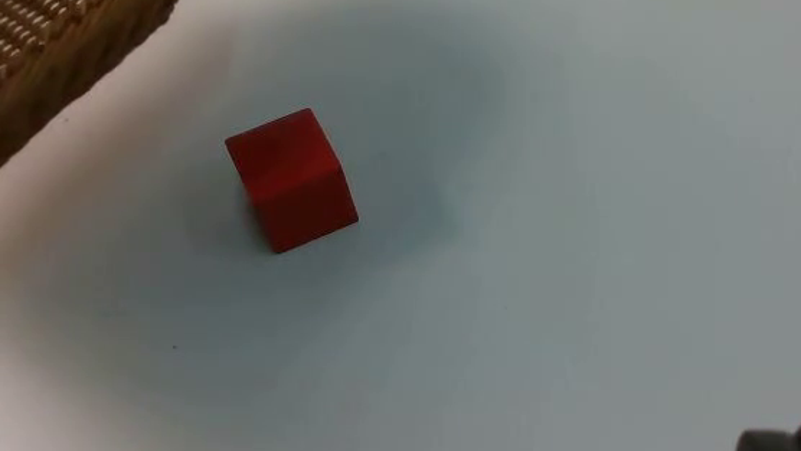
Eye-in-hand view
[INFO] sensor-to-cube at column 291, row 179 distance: 17.6 inches
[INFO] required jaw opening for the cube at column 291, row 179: 1.9 inches
